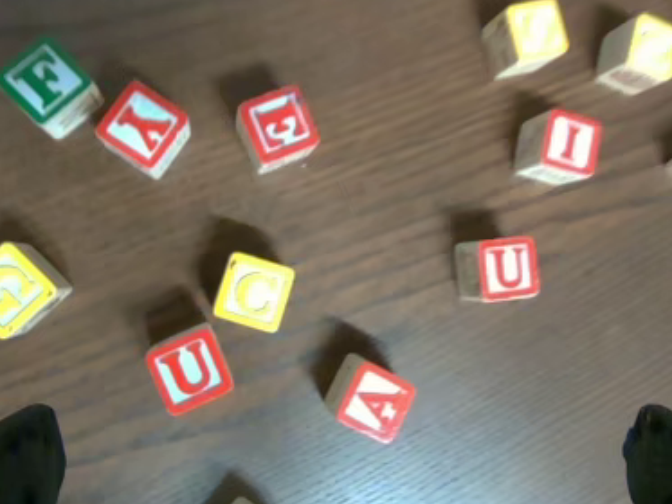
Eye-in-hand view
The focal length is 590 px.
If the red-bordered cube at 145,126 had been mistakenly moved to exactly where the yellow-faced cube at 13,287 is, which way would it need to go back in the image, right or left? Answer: Right.
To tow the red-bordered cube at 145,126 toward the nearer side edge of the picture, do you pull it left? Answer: Yes.
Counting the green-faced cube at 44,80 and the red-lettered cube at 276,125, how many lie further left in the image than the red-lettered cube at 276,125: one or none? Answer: One.
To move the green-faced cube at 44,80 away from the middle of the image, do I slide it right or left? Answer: Left.
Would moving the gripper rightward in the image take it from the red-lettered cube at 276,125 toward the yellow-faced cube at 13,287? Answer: No.
